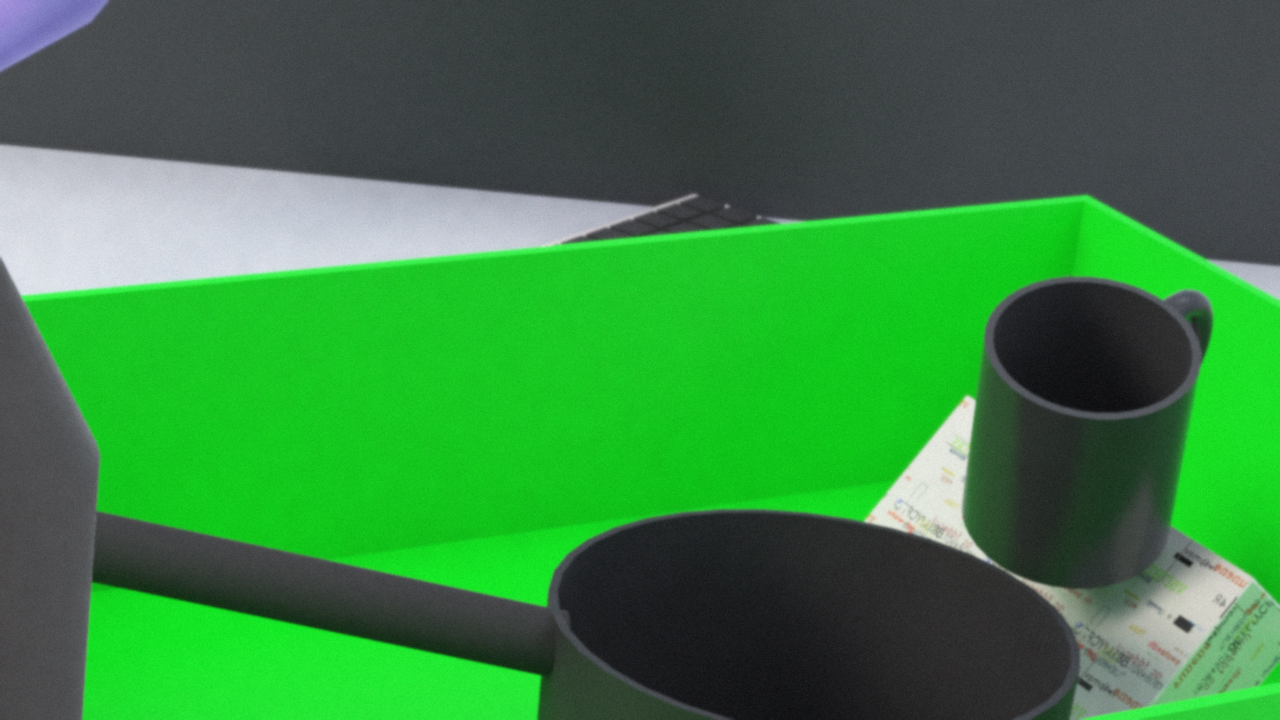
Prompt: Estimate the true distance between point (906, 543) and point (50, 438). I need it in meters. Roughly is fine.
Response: 0.4 metres

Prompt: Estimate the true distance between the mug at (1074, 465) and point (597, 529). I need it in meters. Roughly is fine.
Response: 0.3 metres

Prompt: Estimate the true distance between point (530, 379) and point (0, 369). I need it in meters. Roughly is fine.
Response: 0.6 metres

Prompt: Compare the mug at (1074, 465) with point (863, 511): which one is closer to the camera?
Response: the mug at (1074, 465)

